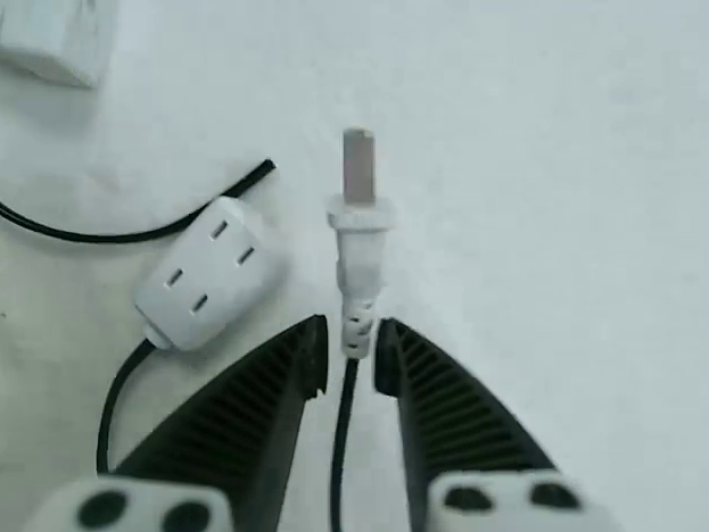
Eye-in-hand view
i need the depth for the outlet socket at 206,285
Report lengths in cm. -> 16.0 centimetres.
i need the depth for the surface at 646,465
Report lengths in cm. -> 17.0 centimetres.
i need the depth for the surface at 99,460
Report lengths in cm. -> 18.2 centimetres.
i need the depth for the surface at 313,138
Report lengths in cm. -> 17.7 centimetres.
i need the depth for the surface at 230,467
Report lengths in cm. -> 8.4 centimetres.
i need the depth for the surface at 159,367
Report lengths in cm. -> 18.3 centimetres.
